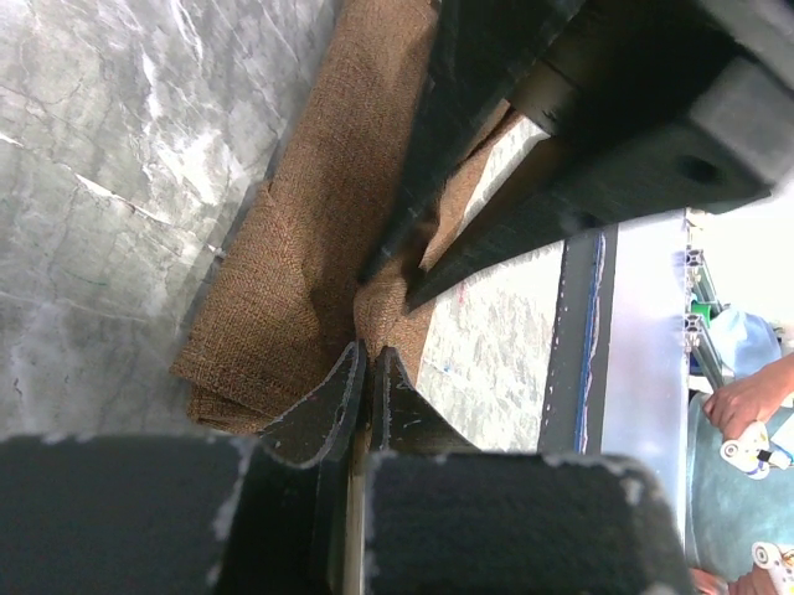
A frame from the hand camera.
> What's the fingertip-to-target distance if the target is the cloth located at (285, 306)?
0.034 m
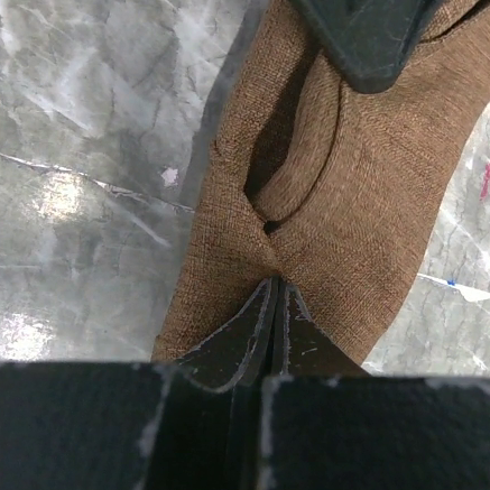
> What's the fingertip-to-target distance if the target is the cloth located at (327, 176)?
0.042 m
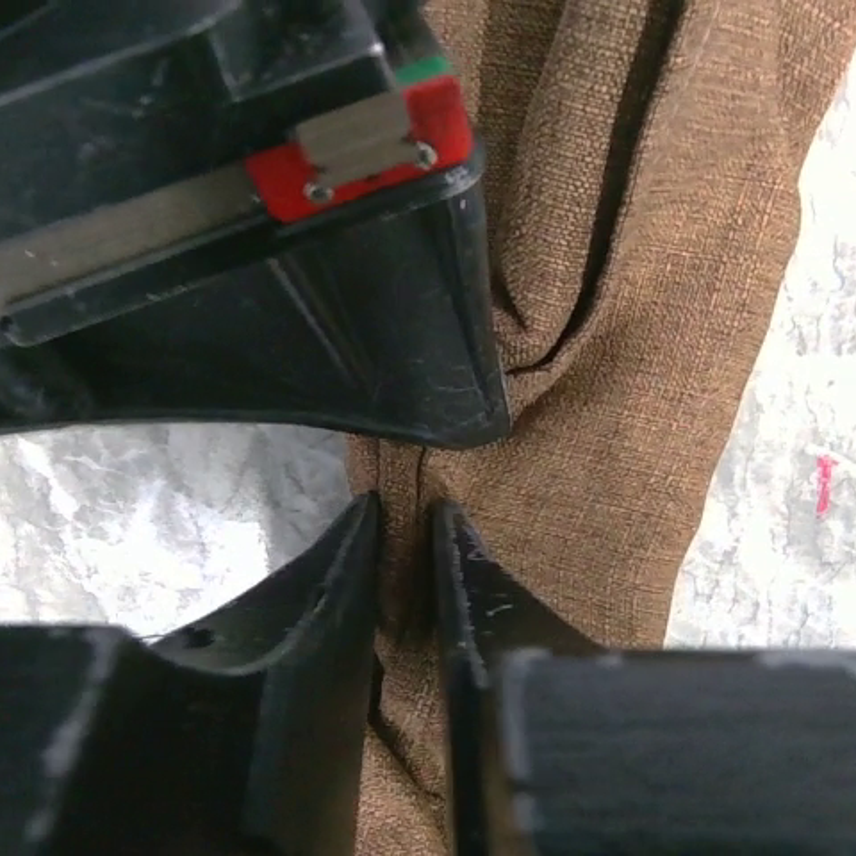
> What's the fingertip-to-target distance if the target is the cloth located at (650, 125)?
0.087 m
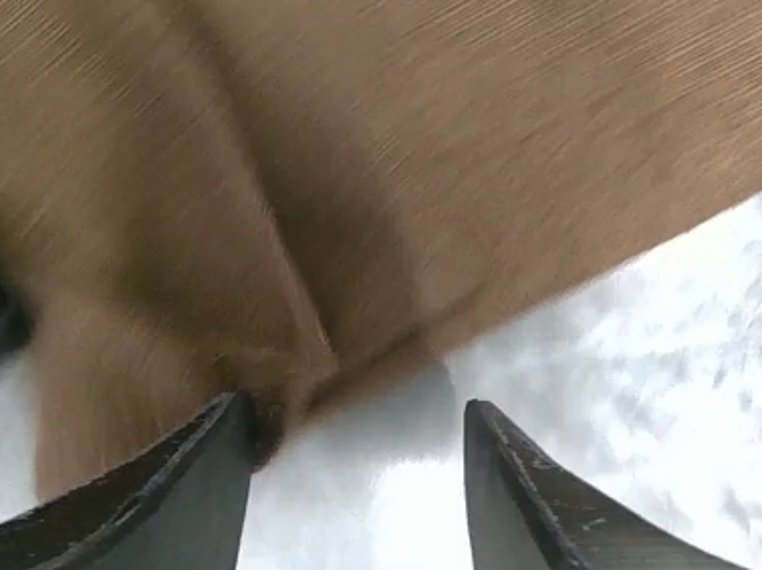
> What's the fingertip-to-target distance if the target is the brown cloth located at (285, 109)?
0.060 m
